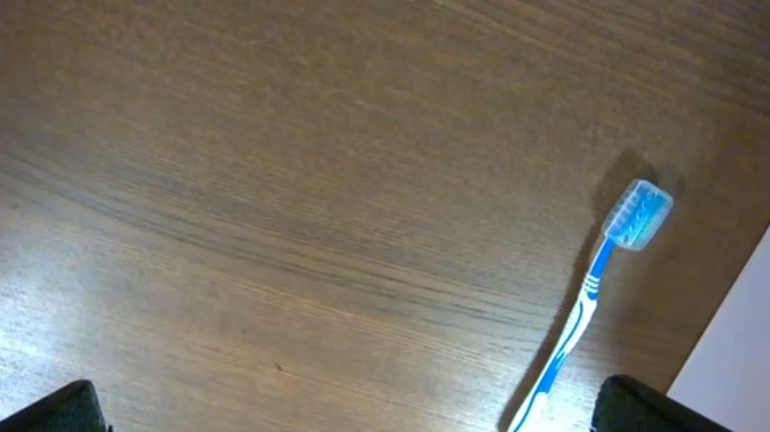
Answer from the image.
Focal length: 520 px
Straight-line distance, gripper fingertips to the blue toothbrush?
about 24.1 cm
